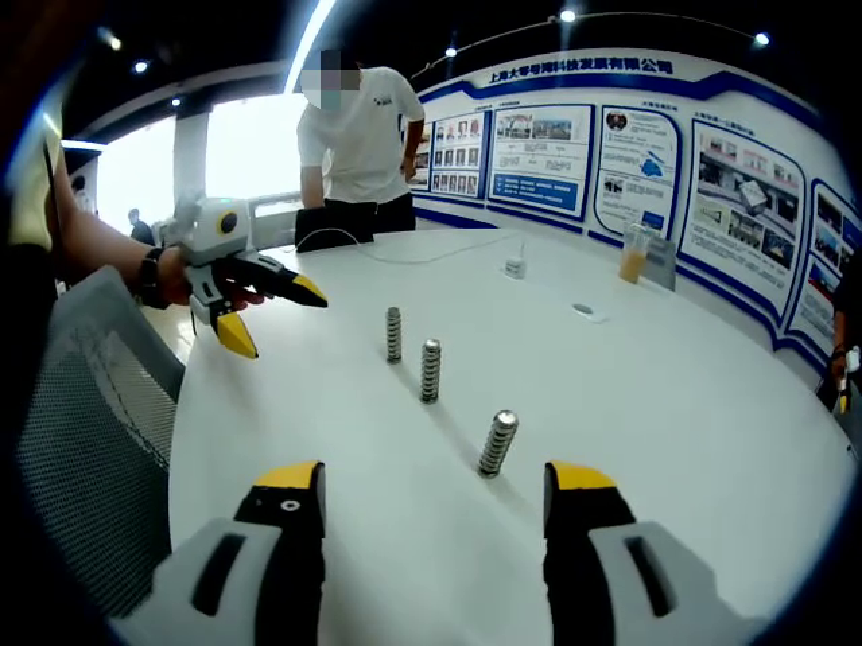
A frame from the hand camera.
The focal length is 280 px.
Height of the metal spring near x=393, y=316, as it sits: 2.2 inches
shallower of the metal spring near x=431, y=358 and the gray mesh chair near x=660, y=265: The metal spring
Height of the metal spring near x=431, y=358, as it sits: 2.2 inches
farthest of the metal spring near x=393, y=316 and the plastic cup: The plastic cup
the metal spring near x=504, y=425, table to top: 2.3 inches
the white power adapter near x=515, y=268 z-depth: 21.8 inches
